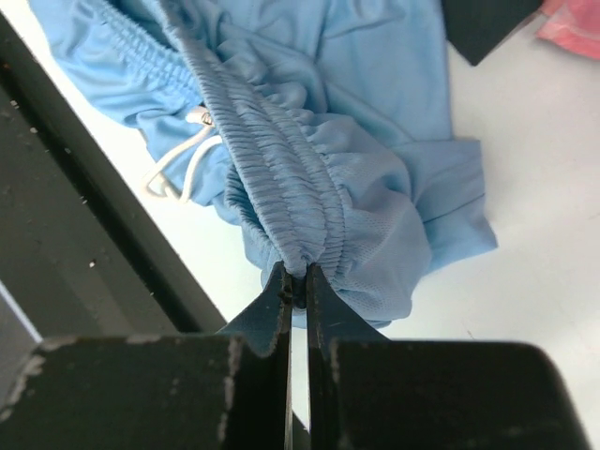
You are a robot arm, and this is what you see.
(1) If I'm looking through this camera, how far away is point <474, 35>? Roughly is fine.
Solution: 25 cm.
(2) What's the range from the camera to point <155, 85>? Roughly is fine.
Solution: 25 cm.
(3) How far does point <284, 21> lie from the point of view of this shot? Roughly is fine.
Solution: 27 cm.
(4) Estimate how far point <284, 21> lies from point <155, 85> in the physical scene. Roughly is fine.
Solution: 11 cm.
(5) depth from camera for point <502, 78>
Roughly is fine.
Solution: 26 cm.
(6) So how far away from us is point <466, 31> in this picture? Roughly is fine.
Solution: 25 cm.
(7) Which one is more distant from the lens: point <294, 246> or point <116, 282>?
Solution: Point <116, 282>.
